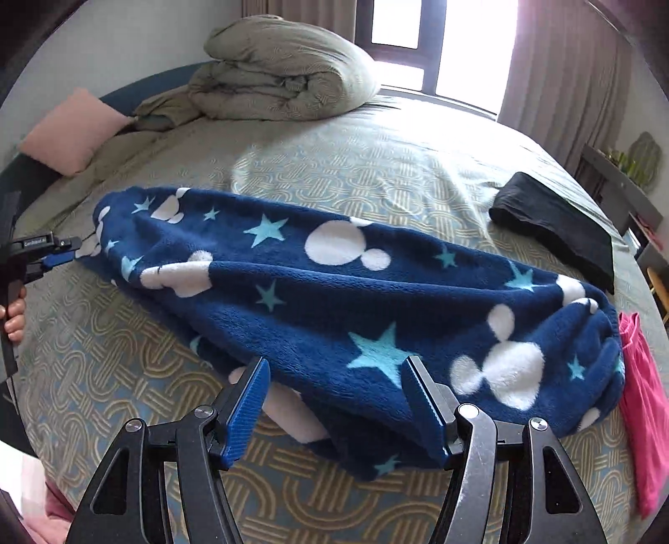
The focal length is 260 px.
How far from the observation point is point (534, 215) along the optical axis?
0.317 m

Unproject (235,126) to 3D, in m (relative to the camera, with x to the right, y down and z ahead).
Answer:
(-0.319, -0.532, 0.653)

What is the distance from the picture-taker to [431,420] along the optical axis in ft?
0.240

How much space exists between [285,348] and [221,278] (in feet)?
0.287

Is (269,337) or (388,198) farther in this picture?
(388,198)

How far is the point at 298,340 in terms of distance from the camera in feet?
0.604

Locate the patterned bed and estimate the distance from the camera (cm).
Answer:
[375, 167], 43.6 cm

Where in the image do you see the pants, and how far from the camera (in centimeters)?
(334, 293), 19.7 centimeters

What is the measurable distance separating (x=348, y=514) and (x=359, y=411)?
0.082 metres

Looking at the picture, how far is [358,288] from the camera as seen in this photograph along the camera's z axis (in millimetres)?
196

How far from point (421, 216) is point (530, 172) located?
56.2cm

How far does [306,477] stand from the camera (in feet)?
0.482

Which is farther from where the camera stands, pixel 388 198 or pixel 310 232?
pixel 388 198

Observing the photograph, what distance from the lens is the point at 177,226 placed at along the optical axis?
0.290 meters

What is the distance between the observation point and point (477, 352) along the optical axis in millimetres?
177

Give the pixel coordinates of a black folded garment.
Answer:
(555, 226)

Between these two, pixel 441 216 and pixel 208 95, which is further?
pixel 208 95

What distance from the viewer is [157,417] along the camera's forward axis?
0.164m

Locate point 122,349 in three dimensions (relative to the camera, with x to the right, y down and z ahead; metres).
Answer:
(-0.227, 0.059, 0.201)

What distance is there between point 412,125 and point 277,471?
0.890 metres
